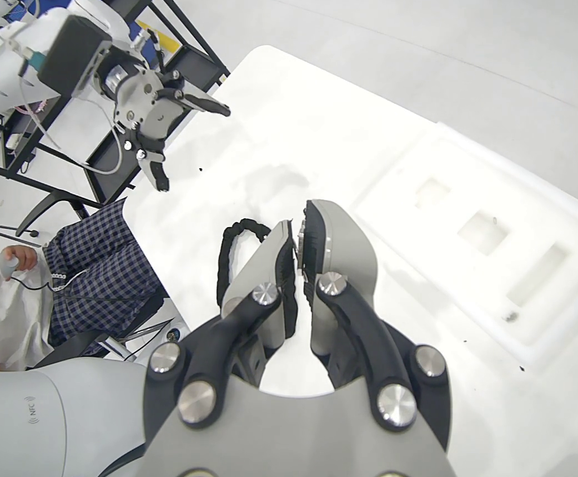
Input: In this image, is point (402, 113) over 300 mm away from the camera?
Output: Yes.
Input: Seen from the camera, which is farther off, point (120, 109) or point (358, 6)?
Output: Point (358, 6) sits farther back.
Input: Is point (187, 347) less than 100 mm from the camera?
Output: Yes.
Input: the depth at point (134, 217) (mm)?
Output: Maybe 709 mm.
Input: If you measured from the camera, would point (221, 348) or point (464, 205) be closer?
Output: Point (221, 348) is the nearer one.
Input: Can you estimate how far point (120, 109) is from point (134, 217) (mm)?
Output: 451 mm
